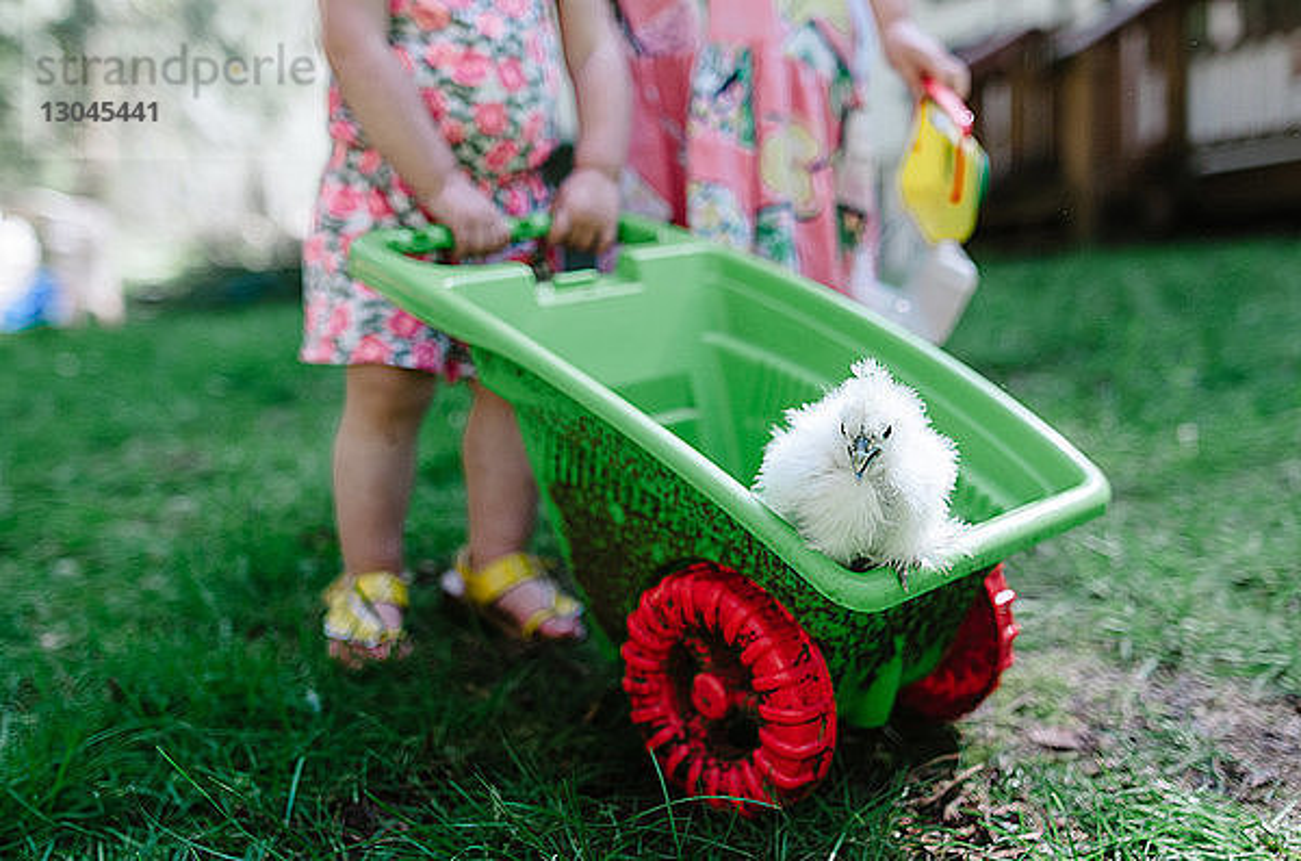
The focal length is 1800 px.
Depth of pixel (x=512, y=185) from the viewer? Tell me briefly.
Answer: Pixel (x=512, y=185) is at a depth of 162 centimeters.
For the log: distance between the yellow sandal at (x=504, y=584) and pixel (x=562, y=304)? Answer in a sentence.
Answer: A string stretched from the yellow sandal at (x=504, y=584) to pixel (x=562, y=304) would measure 29 centimeters.
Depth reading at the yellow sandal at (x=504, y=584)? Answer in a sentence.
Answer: Along the camera's viewing axis, the yellow sandal at (x=504, y=584) is 163 centimeters out.
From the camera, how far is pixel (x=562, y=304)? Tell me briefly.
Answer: From the lens, pixel (x=562, y=304) is about 148 centimeters away.
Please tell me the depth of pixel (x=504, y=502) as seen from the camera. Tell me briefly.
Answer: By my estimate, pixel (x=504, y=502) is 164 centimeters from the camera.
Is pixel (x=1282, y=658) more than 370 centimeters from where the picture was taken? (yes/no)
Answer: no
